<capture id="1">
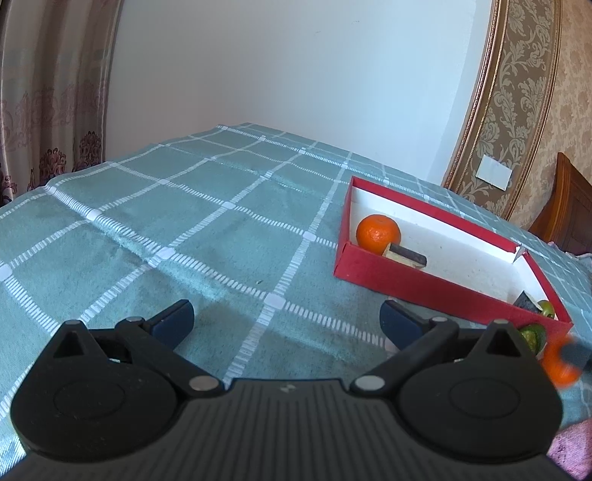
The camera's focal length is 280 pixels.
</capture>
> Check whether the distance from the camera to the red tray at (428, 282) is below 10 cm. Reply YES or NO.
NO
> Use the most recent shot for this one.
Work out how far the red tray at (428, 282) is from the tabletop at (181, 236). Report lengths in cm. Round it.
20 cm
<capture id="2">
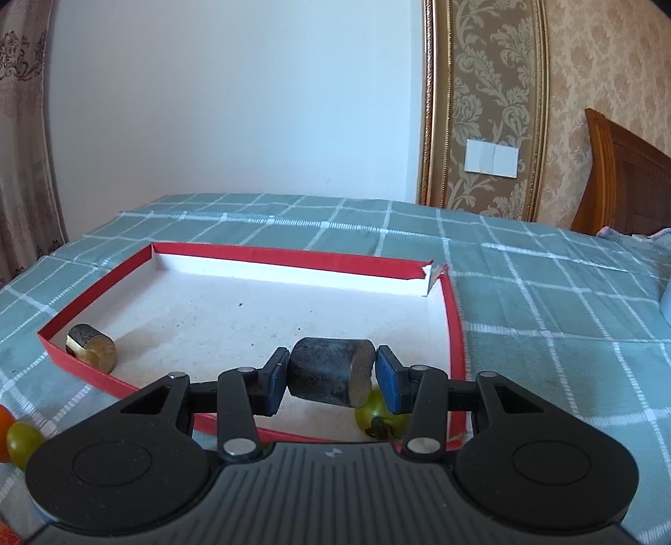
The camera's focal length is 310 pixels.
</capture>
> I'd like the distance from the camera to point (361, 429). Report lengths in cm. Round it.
16 cm
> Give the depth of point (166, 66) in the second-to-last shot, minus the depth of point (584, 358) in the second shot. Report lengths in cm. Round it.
52 cm
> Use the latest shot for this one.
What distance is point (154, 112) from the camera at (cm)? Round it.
71 cm
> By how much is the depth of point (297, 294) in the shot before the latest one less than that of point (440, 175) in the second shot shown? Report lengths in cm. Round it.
55 cm
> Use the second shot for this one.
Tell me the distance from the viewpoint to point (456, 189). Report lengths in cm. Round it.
77 cm
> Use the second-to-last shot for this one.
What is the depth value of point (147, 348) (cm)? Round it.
7 cm
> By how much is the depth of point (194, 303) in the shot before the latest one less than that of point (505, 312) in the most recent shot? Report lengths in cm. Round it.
11 cm
